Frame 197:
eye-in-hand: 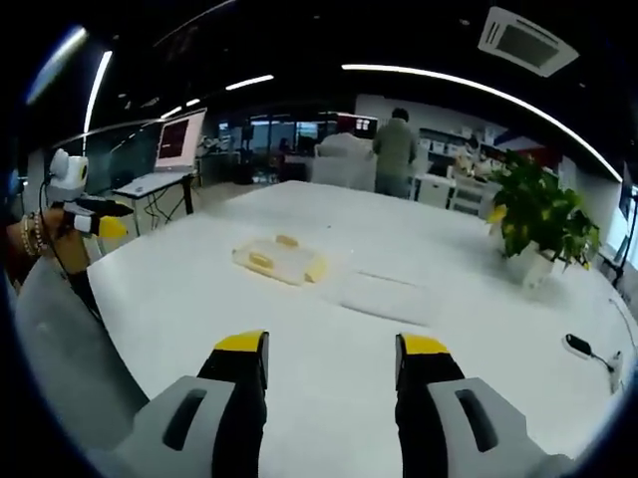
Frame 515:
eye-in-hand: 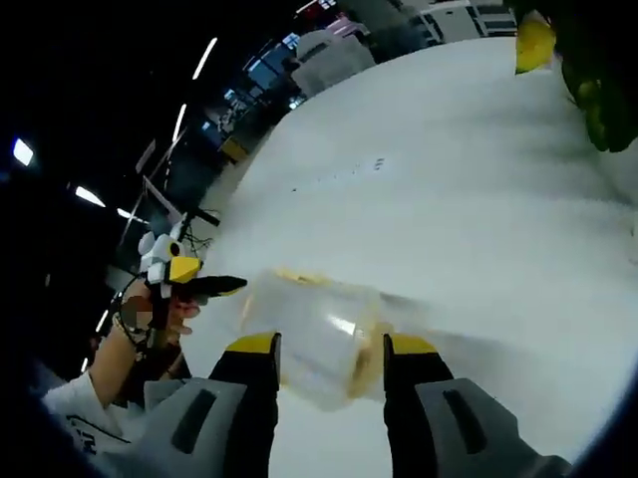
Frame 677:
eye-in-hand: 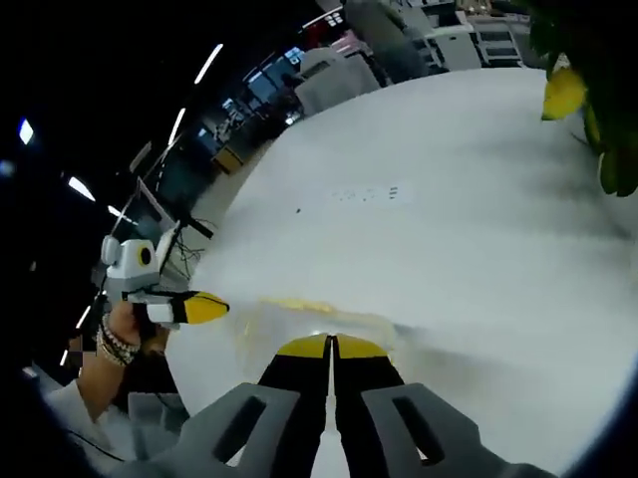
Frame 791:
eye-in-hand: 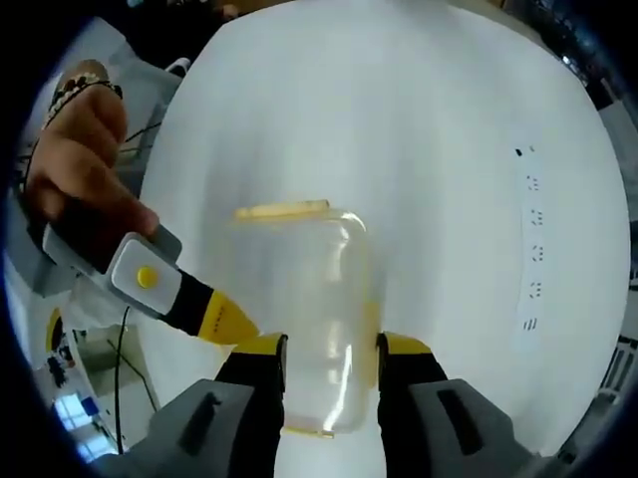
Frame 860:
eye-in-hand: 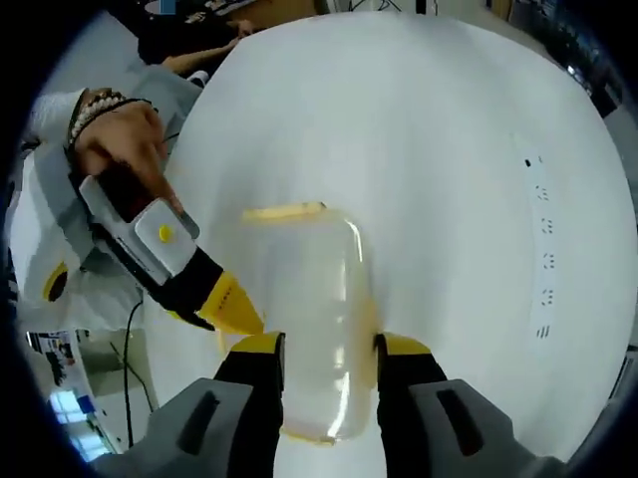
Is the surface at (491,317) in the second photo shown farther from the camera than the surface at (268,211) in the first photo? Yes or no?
No
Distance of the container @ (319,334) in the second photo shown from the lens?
248 millimeters
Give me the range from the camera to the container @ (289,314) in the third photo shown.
308 millimeters
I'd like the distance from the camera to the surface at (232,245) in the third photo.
570 millimeters
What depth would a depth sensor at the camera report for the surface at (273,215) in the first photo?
684 millimeters
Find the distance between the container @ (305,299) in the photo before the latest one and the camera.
189 millimeters
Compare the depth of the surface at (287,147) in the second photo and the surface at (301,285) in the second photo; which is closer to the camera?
The surface at (301,285) in the second photo
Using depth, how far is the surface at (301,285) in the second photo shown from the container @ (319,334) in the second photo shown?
85 millimeters
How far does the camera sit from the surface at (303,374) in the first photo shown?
211 millimeters
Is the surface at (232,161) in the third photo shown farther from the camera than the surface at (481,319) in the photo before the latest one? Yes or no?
Yes
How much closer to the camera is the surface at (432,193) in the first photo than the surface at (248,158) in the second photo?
1620 millimeters
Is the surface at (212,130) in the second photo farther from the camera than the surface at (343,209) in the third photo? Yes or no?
Yes
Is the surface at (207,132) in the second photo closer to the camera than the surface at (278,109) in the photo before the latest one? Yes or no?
No
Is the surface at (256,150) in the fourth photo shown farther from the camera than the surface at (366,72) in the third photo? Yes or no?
No
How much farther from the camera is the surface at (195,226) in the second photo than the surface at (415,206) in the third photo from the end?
3253 millimeters
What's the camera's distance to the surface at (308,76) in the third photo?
1574 millimeters
